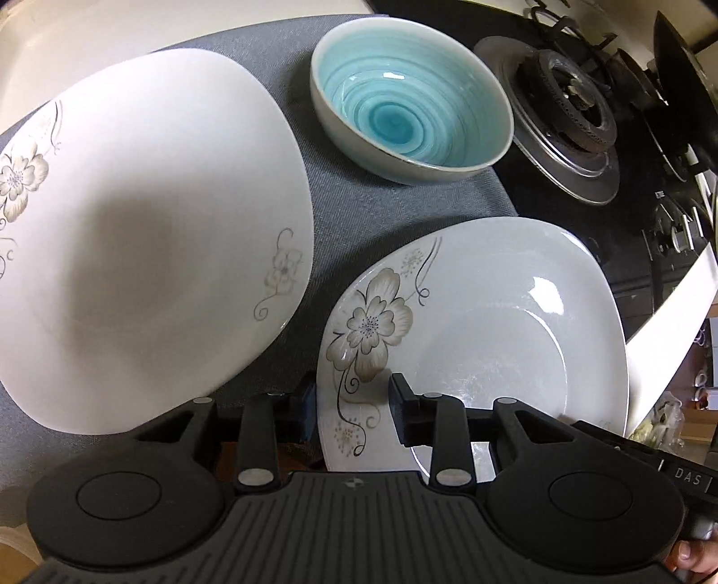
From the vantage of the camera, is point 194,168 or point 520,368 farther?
point 520,368

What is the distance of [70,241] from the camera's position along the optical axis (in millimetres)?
119

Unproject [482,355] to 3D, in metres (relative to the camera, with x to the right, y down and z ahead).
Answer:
(0.065, 0.028, 0.166)

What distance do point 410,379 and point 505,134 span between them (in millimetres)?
135

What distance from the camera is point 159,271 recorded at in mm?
131

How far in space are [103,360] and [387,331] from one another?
127 mm

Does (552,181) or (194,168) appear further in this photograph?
(552,181)

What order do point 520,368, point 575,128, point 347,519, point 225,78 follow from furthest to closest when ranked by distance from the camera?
point 575,128, point 520,368, point 225,78, point 347,519

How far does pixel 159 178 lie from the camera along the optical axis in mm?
134

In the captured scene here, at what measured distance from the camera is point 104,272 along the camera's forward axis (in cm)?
12.3

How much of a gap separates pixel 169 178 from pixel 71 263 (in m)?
0.065

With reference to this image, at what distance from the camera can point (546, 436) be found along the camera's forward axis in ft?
0.257

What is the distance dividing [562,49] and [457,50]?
285mm

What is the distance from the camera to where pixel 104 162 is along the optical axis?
12.7 centimetres

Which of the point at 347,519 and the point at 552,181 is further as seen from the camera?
the point at 552,181

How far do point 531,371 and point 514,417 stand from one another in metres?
0.110

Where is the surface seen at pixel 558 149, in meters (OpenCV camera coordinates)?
(0.165, -0.124, 0.220)

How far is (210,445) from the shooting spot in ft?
0.254

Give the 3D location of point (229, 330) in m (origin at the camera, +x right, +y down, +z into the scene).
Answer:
(-0.049, 0.011, 0.124)

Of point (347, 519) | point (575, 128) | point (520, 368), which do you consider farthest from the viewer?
point (575, 128)

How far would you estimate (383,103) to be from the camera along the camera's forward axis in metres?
0.177

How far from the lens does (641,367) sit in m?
0.244

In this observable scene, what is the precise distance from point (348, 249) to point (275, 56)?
5.39 inches
